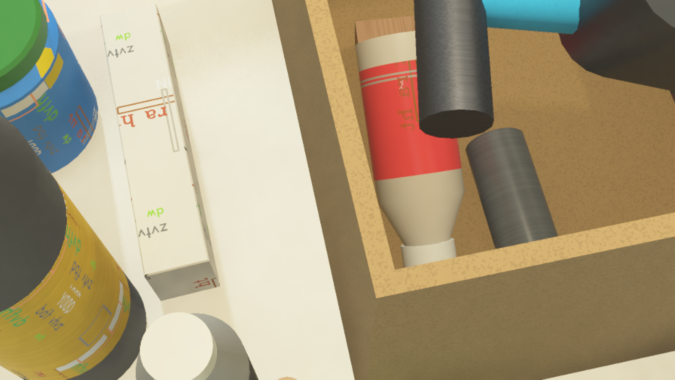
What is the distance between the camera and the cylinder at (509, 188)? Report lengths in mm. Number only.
470
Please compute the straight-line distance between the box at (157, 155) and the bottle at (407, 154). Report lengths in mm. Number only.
139
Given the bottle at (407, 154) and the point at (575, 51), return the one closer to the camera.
point at (575, 51)
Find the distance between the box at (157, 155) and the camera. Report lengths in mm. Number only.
472
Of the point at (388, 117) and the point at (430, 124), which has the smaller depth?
point at (430, 124)
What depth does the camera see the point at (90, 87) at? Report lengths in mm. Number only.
518
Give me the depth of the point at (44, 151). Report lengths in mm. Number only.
490
